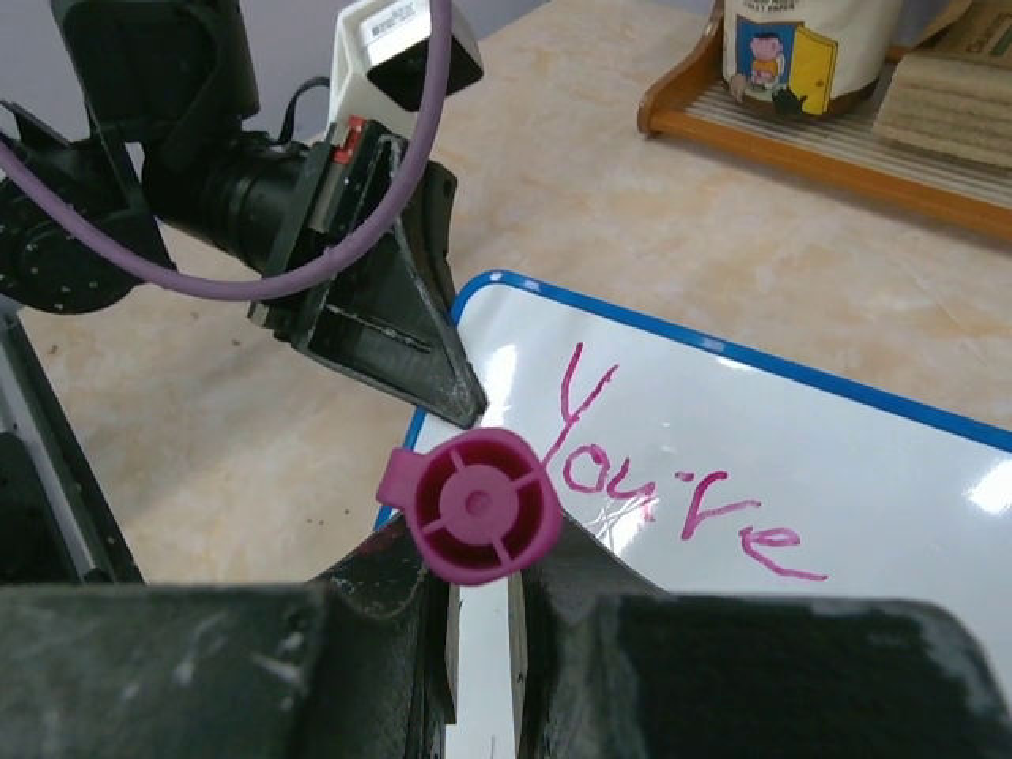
### Can you estimate how wide the pink marker actually is?
1.7 cm

### Tell me how far into the scene the whiteboard sits, measured from the camera.
20.7 cm

### What distance is the pink marker from the camera at?
7.4 cm

